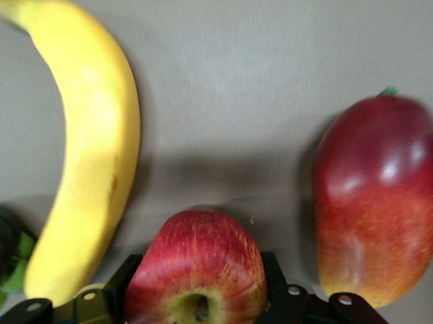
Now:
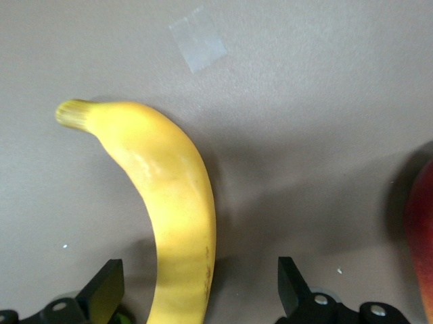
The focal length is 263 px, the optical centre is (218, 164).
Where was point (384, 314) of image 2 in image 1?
on the gripper
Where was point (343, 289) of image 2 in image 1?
hidden
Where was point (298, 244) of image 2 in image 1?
[217, 188]
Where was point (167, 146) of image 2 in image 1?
[97, 52]
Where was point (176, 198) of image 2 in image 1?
[96, 103]
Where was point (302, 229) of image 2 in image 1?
[223, 174]
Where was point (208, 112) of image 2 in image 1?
[151, 41]
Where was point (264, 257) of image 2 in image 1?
[183, 196]
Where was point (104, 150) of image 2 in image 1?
[40, 59]
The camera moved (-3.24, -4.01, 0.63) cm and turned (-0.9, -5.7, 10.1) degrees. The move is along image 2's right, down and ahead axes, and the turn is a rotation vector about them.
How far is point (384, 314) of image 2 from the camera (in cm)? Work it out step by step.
In image 1: it moves with the camera, so can't triangulate
Estimated depth ≈ 9.2 cm
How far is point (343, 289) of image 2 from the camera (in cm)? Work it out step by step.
In image 1: hidden, so can't triangulate
Estimated depth ≈ 17.2 cm
